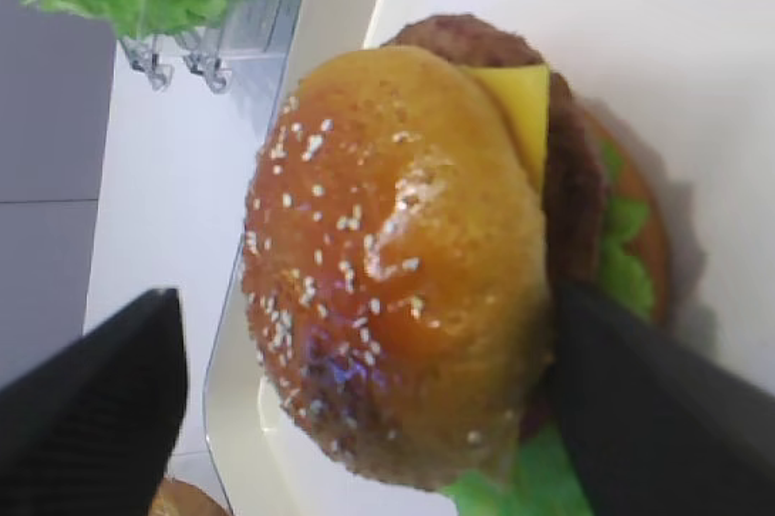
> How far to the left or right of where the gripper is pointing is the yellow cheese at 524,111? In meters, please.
Looks like 0.029 m right.
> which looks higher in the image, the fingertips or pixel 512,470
In the image, the fingertips appear higher than pixel 512,470.
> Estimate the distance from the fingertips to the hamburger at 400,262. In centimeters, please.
The gap is 2.1 cm.
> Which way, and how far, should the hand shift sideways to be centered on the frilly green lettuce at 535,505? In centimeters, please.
4.1 cm right, roughly.
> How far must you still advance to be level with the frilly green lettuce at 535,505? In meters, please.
About 0.025 m along the axis.
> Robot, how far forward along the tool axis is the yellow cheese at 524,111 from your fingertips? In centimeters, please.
About 2.0 cm.
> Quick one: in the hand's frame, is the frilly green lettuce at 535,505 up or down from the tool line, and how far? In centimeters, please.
You'd move 5.7 cm down.
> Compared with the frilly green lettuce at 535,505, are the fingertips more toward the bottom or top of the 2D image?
The fingertips are closer to the top edge than the frilly green lettuce at 535,505.
